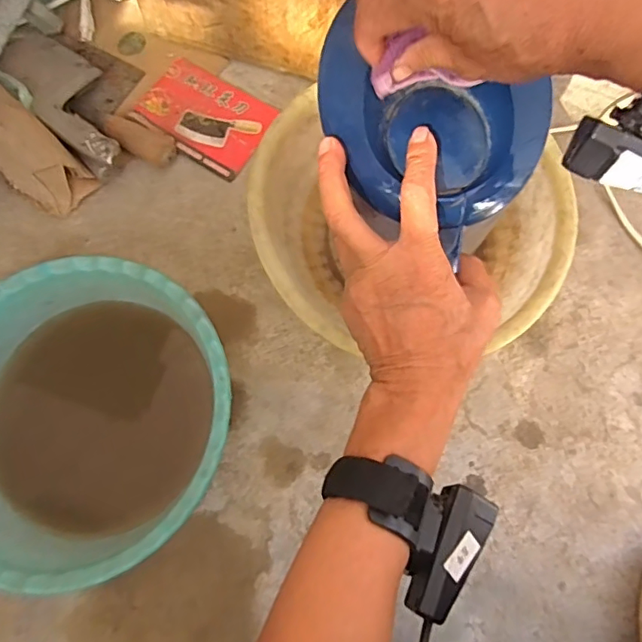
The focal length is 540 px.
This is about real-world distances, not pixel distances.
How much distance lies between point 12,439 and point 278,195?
1.215ft

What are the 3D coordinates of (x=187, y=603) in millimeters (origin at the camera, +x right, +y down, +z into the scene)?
(-121, 256, 514)

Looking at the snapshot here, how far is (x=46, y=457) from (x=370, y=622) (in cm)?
51.4

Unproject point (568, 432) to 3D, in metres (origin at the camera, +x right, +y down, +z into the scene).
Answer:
(0.241, 0.107, 0.519)

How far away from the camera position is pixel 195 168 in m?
0.608

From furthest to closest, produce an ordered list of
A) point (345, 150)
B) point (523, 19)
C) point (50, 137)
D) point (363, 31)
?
point (50, 137) > point (345, 150) > point (363, 31) > point (523, 19)

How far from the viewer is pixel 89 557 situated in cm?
46.2

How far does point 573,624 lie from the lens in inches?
19.22

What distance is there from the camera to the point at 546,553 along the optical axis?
1.646 feet

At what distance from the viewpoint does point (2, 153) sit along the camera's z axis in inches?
23.45

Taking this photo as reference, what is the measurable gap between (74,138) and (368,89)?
0.380 metres

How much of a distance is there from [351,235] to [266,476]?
309 mm

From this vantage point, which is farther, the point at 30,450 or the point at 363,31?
the point at 30,450

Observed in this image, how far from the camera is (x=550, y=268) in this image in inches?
18.28

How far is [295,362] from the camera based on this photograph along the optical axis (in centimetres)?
55.0

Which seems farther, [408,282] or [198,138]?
[198,138]

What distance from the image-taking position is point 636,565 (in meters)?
0.494

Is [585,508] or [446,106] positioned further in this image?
[585,508]

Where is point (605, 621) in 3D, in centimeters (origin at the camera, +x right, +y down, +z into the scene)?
(25.4, 26.6, 48.6)

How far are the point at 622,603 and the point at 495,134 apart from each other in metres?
0.436

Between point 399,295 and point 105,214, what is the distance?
0.433m

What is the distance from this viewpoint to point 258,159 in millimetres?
494

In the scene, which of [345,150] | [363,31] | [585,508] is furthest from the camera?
[585,508]
